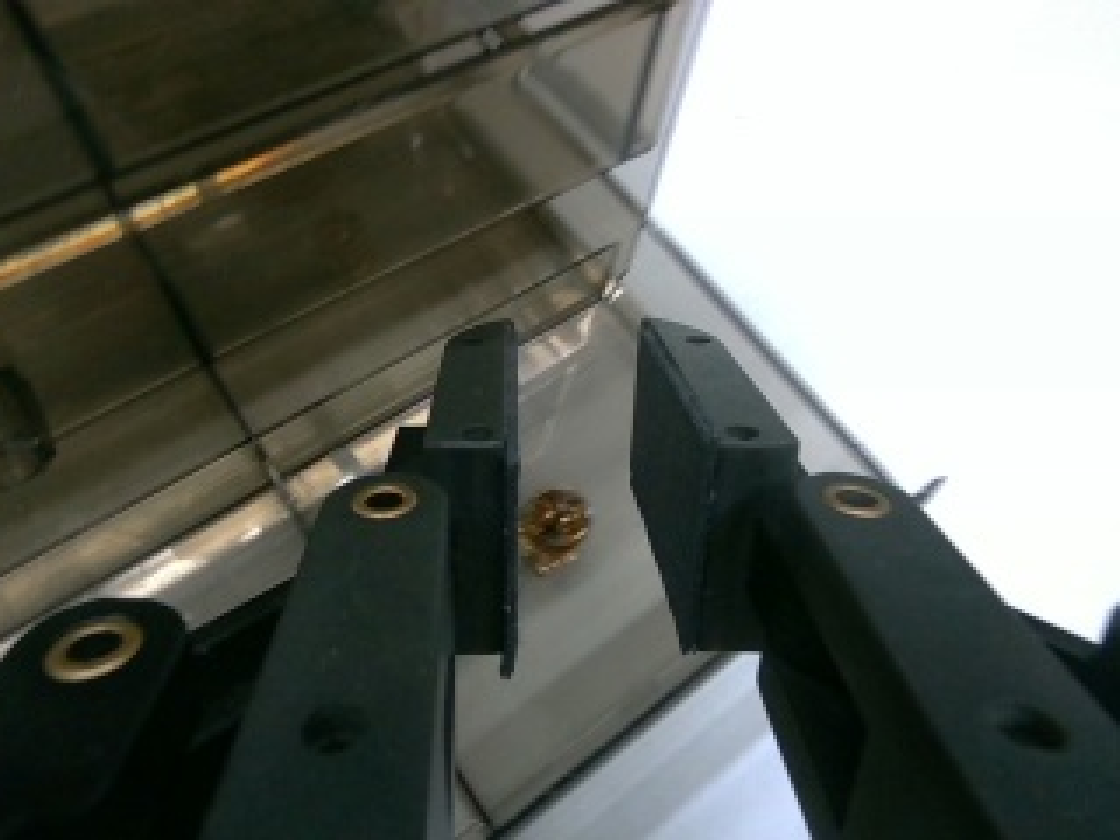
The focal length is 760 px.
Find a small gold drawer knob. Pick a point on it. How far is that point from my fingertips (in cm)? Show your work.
Where the fingertips would meet: pixel (593, 433), depth: about 11.2 cm
Small gold drawer knob: pixel (554, 530), depth: about 13.2 cm
Ahead = object depth - fingertip depth = 13.2 - 11.2 = 2.0 cm
Right of the fingertips: about -0.5 cm
Down from the fingertips: about 1.7 cm
Straight-line distance = sqrt(ahead^2 + right^2 + down^2) = sqrt(2.0^2 + (-0.5)^2 + 1.7^2) = 2.7 cm
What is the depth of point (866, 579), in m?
0.065
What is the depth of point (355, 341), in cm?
12.5
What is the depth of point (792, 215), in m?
0.180
